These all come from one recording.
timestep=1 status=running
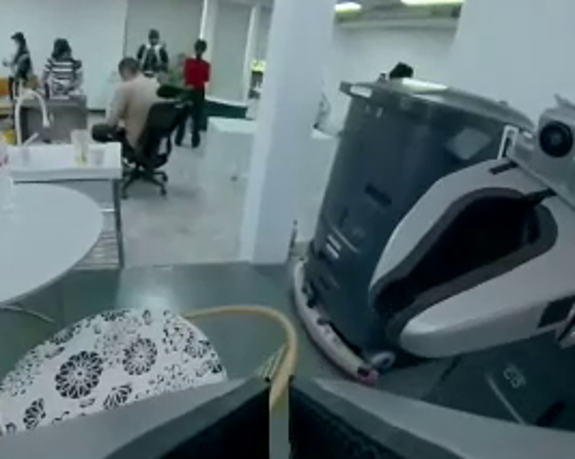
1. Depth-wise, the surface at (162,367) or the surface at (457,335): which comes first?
the surface at (457,335)
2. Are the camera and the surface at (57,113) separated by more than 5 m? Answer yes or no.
no
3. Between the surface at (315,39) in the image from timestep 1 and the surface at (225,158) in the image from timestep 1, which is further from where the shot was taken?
the surface at (225,158) in the image from timestep 1
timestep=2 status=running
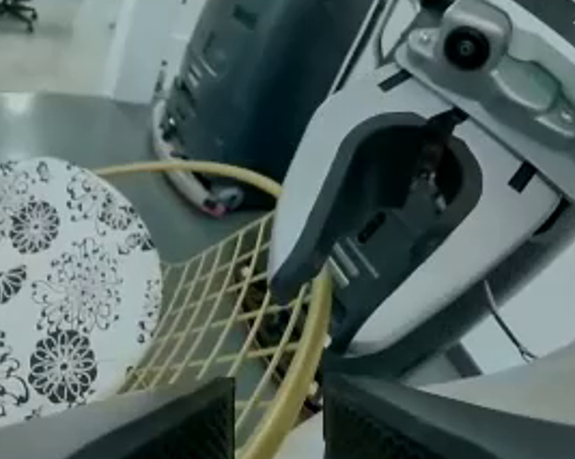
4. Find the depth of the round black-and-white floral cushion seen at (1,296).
0.32 m
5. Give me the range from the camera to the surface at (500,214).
0.11 m
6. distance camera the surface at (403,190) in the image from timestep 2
0.16 m
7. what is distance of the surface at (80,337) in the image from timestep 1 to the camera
0.60 m
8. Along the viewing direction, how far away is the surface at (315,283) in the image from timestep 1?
1.36 m
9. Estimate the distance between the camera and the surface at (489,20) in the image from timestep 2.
0.09 m
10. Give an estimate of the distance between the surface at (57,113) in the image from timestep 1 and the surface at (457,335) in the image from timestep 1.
4.19 m
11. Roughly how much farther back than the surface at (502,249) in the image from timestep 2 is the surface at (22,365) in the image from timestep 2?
0.20 m
